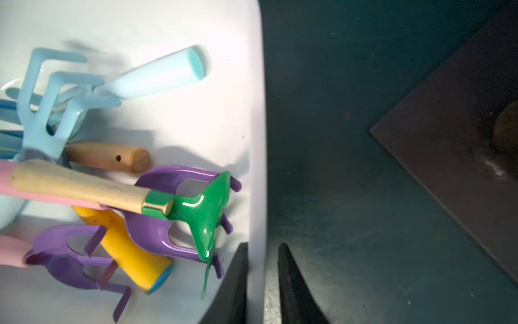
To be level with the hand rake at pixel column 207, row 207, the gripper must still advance 26 millimetres.
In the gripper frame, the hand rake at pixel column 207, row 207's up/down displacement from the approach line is 9 millimetres up.
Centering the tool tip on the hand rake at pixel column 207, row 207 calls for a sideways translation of 33 millimetres to the left.
